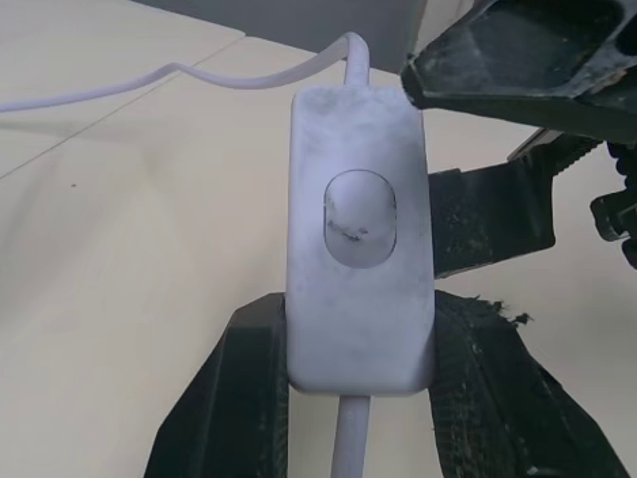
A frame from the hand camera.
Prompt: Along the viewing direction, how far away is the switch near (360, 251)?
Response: 8.9 centimetres

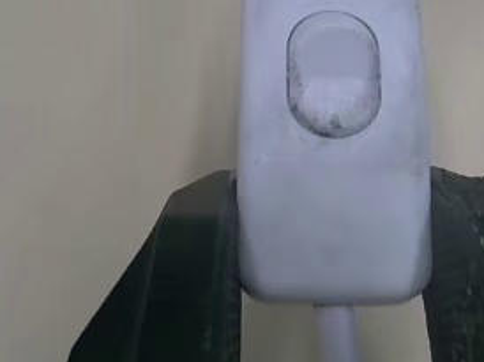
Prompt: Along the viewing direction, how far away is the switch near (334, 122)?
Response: 8.2 centimetres

